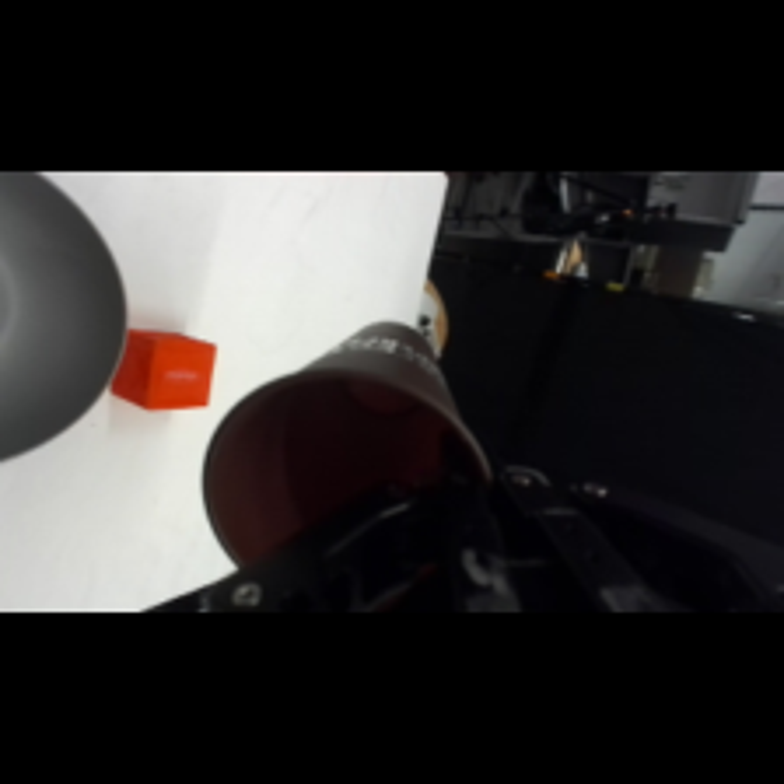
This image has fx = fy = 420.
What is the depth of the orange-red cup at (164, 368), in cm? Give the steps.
Actual span ≈ 6.1 cm
Endpoints: (158, 412), (169, 335)
Apparent span = √((169 − 158)² + (412 − 335)²) = 78 px
Distance from the camera = focal length × actual span / apparent span = 420 × 6.1 / 78 = 32.8 cm
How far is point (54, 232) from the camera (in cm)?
25.7
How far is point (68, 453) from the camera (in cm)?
33.4
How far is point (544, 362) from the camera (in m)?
1.25
